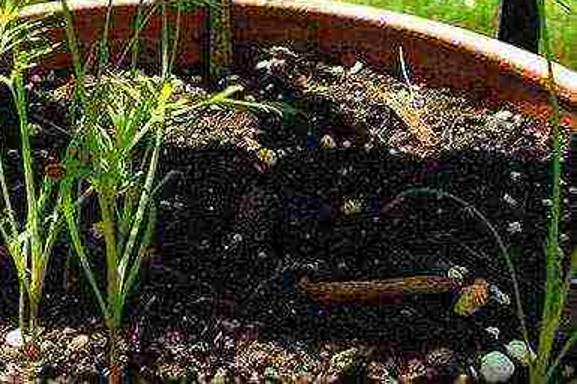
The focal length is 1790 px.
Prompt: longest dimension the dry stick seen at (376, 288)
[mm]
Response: It comes to about 41 mm.

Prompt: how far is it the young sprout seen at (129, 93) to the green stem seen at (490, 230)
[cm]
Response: Somewhere around 10.7 cm.

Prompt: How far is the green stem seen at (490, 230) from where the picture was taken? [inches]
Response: I'd say 18.5 in.

